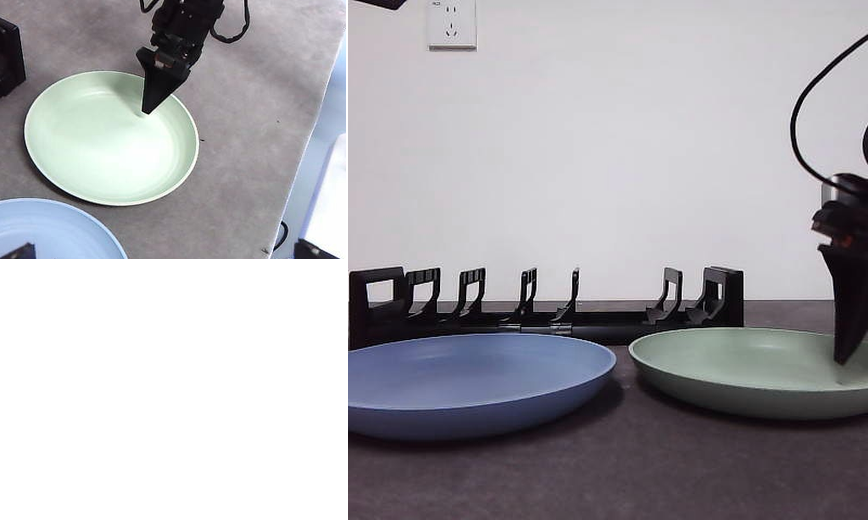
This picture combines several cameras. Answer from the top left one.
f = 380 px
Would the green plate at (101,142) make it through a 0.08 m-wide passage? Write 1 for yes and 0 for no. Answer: 0
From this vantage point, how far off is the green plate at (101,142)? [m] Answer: 0.463 m
